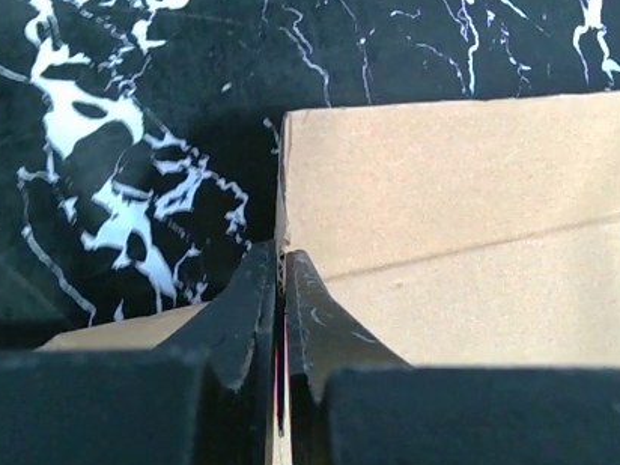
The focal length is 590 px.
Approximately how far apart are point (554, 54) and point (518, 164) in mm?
78

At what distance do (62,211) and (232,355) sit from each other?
0.107 m

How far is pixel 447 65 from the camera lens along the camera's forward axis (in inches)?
8.69

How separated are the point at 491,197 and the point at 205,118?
0.327 ft

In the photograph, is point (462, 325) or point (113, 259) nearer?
point (113, 259)

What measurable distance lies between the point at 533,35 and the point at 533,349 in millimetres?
127

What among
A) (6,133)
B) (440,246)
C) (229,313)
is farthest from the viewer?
(440,246)

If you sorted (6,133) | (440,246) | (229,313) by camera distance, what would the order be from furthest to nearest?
(440,246) → (6,133) → (229,313)

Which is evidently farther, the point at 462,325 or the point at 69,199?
the point at 462,325

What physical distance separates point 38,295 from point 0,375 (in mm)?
143

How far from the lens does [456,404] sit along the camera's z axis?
0.113 feet

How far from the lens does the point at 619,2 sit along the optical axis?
0.853 feet

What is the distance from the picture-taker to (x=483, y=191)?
19.8 cm

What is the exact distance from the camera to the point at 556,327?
236 mm

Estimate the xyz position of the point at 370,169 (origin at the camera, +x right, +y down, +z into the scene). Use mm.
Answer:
(18, -19, 173)

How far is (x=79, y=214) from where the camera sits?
0.167 metres

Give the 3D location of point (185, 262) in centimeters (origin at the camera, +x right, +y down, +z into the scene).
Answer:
(-3.8, 0.9, 18.2)

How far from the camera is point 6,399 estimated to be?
33mm

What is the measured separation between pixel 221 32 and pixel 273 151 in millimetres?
41

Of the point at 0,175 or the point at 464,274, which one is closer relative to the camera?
the point at 0,175

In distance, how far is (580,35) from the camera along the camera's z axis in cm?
25.0

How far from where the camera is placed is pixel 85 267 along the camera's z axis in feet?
0.554

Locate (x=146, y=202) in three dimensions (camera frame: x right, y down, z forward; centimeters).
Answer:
(-4.9, -0.9, 17.6)
